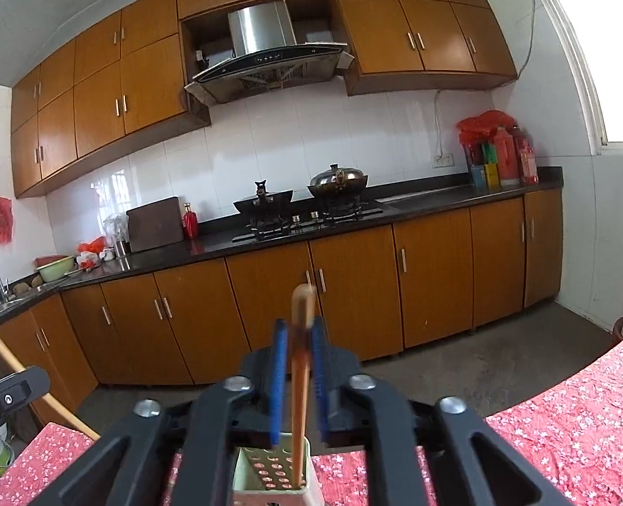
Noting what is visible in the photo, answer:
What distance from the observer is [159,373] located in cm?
140.6

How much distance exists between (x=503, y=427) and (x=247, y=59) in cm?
157.9

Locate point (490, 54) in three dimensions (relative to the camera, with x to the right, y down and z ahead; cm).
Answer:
(113.6, -123.3, 126.5)

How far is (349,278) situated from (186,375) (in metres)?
1.02

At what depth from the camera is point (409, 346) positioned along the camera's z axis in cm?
142.4

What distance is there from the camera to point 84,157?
132.6 centimetres

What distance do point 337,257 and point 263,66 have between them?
1.01 metres

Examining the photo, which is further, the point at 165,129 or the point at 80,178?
the point at 80,178

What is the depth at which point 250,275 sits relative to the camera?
4.232ft

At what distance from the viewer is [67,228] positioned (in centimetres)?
176.7

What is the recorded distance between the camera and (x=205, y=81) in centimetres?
122.8

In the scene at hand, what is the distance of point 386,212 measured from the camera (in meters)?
1.33

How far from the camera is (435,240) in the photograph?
50.67 inches

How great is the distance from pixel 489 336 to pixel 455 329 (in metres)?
0.24

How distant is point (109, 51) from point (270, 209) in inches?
58.87

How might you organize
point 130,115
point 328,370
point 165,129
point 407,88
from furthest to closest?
point 407,88 → point 165,129 → point 130,115 → point 328,370

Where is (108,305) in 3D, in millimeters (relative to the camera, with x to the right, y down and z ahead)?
(-1098, 286, 1300)

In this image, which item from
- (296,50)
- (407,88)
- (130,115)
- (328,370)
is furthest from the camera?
(407,88)

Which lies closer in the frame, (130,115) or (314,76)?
(130,115)

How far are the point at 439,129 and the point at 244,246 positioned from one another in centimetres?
147.6

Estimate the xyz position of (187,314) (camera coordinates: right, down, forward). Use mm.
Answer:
(-599, 300, 1320)

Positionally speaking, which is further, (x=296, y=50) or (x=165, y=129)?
(x=165, y=129)

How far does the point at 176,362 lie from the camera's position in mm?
1387
